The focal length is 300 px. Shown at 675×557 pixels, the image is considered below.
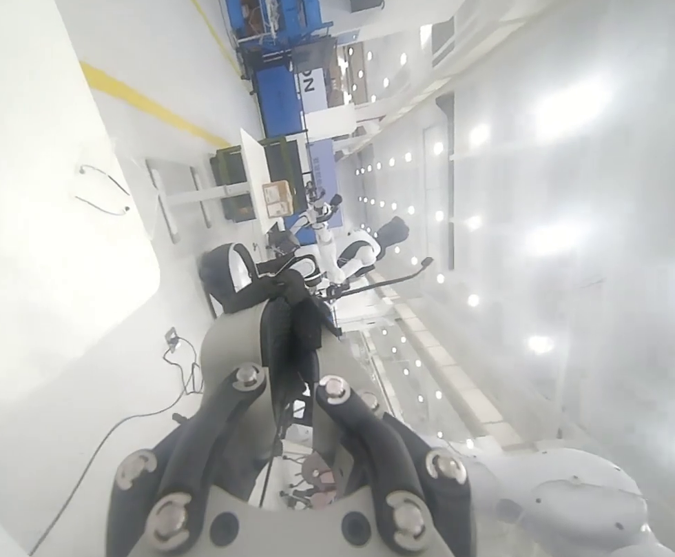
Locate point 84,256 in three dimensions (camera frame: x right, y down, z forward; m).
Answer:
(-0.293, -0.025, 0.322)

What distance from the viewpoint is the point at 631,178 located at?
374.8 cm

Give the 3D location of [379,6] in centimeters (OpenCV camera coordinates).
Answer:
(60.0, -441.0, 570.7)

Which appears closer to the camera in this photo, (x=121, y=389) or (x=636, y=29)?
(x=121, y=389)

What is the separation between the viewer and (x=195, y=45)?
3.23 metres

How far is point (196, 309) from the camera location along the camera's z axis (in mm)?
2006

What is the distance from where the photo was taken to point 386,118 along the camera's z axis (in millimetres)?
7307

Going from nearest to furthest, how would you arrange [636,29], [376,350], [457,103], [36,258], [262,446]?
[262,446]
[36,258]
[636,29]
[457,103]
[376,350]

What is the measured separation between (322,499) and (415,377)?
3.81 m

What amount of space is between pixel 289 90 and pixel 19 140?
21.072 ft

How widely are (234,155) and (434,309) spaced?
5.31 m

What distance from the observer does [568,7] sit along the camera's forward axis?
14.007ft

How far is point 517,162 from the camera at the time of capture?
496.0 cm

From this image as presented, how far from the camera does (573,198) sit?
4284mm

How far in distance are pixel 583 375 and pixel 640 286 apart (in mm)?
1328

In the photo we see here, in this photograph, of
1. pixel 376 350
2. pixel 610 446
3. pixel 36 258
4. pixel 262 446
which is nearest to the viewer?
pixel 262 446

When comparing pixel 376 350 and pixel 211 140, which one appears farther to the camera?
pixel 376 350

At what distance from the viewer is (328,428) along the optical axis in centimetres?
8.4

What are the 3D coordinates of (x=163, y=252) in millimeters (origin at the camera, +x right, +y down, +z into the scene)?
(-1047, -147, 1732)

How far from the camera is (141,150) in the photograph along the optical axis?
174.4cm

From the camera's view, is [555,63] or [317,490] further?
[555,63]

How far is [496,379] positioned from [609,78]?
13.968ft

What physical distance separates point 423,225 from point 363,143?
7.414 ft
